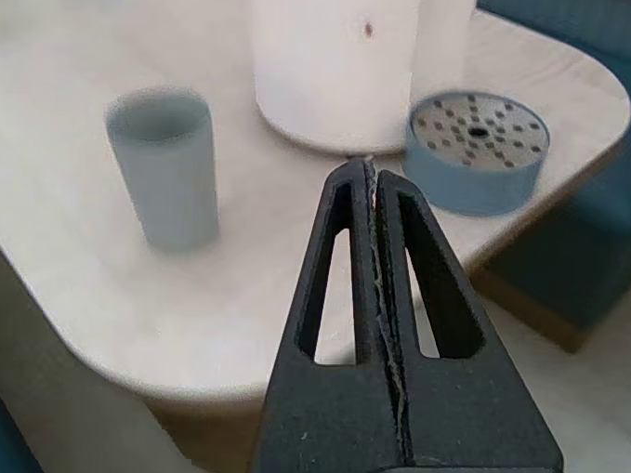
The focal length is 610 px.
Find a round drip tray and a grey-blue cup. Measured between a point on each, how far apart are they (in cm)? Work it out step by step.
Round drip tray: at (479, 151), depth ~ 52.9 cm
Grey-blue cup: at (164, 166), depth ~ 43.5 cm
Offset in the image plane ~ 25.1 cm
Depth offset = 52.9 - 43.5 = 9.4 cm
Total distance = sqrt(offset in the image plane**2 + depth offset**2) = sqrt(25.1**2 + 9.4**2) = 26.8 cm
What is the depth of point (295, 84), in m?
0.558
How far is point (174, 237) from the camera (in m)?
0.493
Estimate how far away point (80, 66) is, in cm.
76.8
